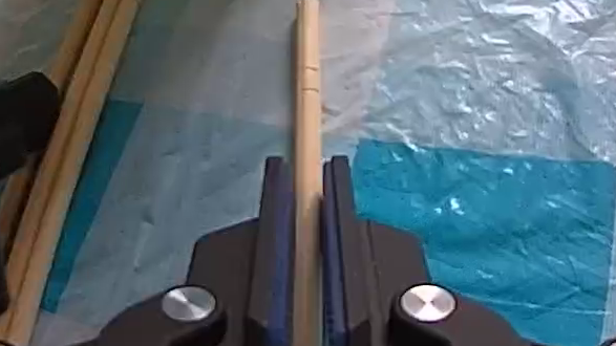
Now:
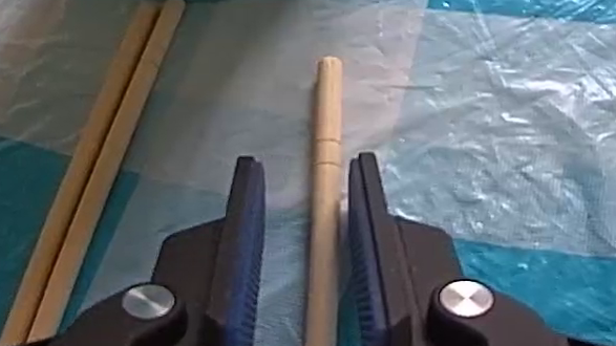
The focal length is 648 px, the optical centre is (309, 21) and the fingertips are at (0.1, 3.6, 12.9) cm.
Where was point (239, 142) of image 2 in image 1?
[240, 67]
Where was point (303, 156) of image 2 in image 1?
[288, 87]
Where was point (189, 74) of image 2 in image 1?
[188, 9]
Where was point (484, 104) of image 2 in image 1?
[466, 27]
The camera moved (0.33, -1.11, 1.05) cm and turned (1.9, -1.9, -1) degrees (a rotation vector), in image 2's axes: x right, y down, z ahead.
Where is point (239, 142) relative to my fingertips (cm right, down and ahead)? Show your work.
Match in image 1: (240, 67)
Lens distortion: small
Corrected for the turn = (240, 67) rotated by (-1.9, 1.9, 1) degrees = (261, 87)
Disparity in y = 87 - 142 = -55 px
Pixels from centre = 87 - 21 = 66 px
Depth = (focal length * move down - pixels from centre * move ahead) / disparity = (648 * (-1.11) - 66 * 1.05) / (-55) = (-719.28 - 69.3) / (-55) = -788.58 / (-55) = 14.3 cm
Right of the camera = (x - centre x) * depth / focal length = (239 - 309) * 14.3 / 648 = -1.5 cm
Down from the camera = (y - centre y) * depth / focal length = (142 - 21) * 14.3 / 648 = 2.7 cm
Offset = (right, down, depth) - fingertips = (-1.5, 2.7, 14.3) - (0.1, 3.6, 12.9) = (-1.6, -0.9, 1.4) cm
Would the fingertips close on that exact spot? no
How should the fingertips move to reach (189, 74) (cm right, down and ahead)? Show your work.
Match in image 1: (188, 9)
Lens distortion: small
Corrected for the turn = (188, 9) rotated by (-1.9, 1.9, 1) degrees = (210, 29)
Disparity in y = 29 - 74 = -45 px
Pixels from centre = 29 - 21 = 8 px
Depth = (focal length * move down - pixels from centre * move ahead) / disparity = (648 * (-1.11) - 8 * 1.05) / (-45) = (-719.28 - 8.4) / (-45) = -727.68 / (-45) = 16.2 cm
Right of the camera = (x - centre x) * depth / focal length = (189 - 309) * 16.2 / 648 = -3.0 cm
Down from the camera = (y - centre y) * depth / focal length = (74 - 21) * 16.2 / 648 = 1.3 cm
Offset = (right, down, depth) - fingertips = (-3.0, 1.3, 16.2) - (0.1, 3.6, 12.9) = (-3.1, -2.3, 3.3) cm
Would the fingertips close on that exact spot? no
